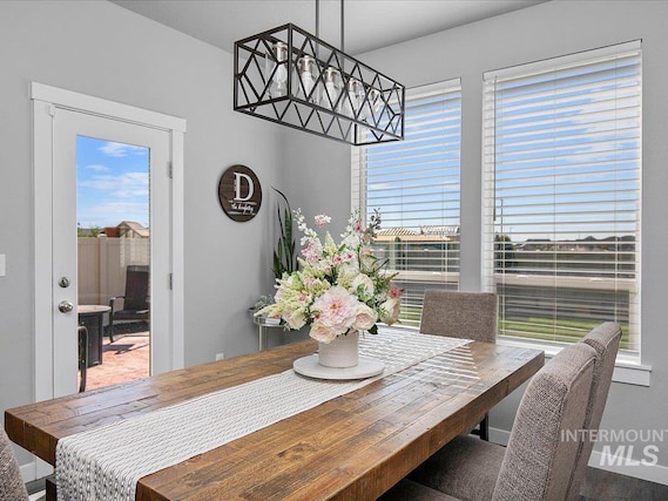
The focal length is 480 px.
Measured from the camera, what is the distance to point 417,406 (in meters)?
1.47

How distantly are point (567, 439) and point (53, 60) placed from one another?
3005 millimetres

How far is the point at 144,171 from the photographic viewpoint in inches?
124

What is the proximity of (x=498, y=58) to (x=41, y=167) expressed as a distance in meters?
2.78

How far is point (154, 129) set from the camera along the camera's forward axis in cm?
318

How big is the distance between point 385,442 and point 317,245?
749 millimetres

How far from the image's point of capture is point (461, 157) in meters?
3.24

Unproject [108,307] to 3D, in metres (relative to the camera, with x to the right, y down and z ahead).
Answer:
(-1.39, 0.35, 2.97)

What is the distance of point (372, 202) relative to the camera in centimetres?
371

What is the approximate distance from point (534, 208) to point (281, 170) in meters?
2.09

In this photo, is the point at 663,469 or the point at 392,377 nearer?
the point at 392,377

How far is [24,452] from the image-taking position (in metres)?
2.57

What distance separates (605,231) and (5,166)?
3.28 meters

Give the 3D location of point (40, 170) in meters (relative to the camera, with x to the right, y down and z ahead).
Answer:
(-1.59, -0.43, 2.61)

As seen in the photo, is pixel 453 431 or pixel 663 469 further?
pixel 663 469

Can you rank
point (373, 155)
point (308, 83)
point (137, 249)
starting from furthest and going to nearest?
point (373, 155)
point (137, 249)
point (308, 83)

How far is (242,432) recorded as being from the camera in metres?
1.23

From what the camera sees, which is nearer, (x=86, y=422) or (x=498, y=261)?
(x=86, y=422)

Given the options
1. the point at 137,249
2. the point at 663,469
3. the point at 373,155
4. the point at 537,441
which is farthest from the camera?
the point at 373,155

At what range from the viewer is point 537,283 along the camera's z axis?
3011mm

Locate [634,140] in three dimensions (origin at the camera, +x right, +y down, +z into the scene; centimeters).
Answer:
(165, -61, 268)

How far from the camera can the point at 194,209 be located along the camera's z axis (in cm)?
345

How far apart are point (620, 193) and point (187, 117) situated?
9.13 ft
